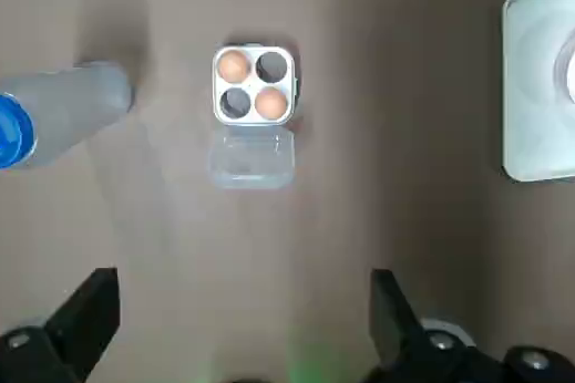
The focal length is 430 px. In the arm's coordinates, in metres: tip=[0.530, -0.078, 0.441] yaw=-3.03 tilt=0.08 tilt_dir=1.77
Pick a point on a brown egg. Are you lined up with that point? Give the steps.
Brown egg: pixel (271, 103)
Where the gripper would land: (266, 112)
Offset right in the picture ~ 0.007 m
Offset up in the picture ~ 0.011 m
Picture right, in the arm's axes = (cos(yaw), sin(yaw)) = (cos(-3.03), sin(-3.03)) = (-0.994, -0.111)
Picture up, in the arm's axes = (-sin(yaw), cos(yaw)) = (0.111, -0.994)
Move = offset right * picture right + offset up * picture up = 0.007 * (-0.994, -0.111) + 0.011 * (0.111, -0.994) = (-0.006, -0.012) m
New position = tip + move = (0.530, -0.078) + (-0.006, -0.012) = (0.524, -0.090) m
Length of the move = sqrt((-0.006)**2 + (-0.012)**2) = 0.013 m
Lined up (within 0.02 m)? 0.013 < 0.02, so yes
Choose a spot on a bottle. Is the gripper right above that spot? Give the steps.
Bottle: pixel (22, 120)
Where the gripper would land: (266, 112)
Offset right in the picture ~ -0.201 m
Offset up in the picture ~ 0.023 m
Picture right, in the arm's axes = (cos(yaw), sin(yaw)) = (cos(-3.03), sin(-3.03)) = (-0.994, -0.111)
Picture up, in the arm's axes = (-sin(yaw), cos(yaw)) = (0.111, -0.994)
Move = offset right * picture right + offset up * picture up = -0.201 * (-0.994, -0.111) + 0.023 * (0.111, -0.994) = (0.202, -0.001) m
New position = tip + move = (0.530, -0.078) + (0.202, -0.001) = (0.732, -0.079) m
Length of the move = sqrt(0.202**2 + (-0.001)**2) = 0.202 m
Lined up (within 0.02 m)? 0.202 >= 0.02, so no
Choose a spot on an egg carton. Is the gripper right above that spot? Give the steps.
Egg carton: pixel (235, 97)
Where the gripper would land: (266, 112)
Offset right in the picture ~ -0.041 m
Offset up in the picture ~ 0.016 m
Picture right, in the arm's axes = (cos(yaw), sin(yaw)) = (cos(-3.03), sin(-3.03)) = (-0.994, -0.111)
Picture up, in the arm's axes = (-sin(yaw), cos(yaw)) = (0.111, -0.994)
Move = offset right * picture right + offset up * picture up = -0.041 * (-0.994, -0.111) + 0.016 * (0.111, -0.994) = (0.043, -0.011) m
New position = tip + move = (0.530, -0.078) + (0.043, -0.011) = (0.573, -0.089) m
Length of the move = sqrt(0.043**2 + (-0.011)**2) = 0.044 m
Lined up (within 0.02 m)? 0.044 >= 0.02, so no
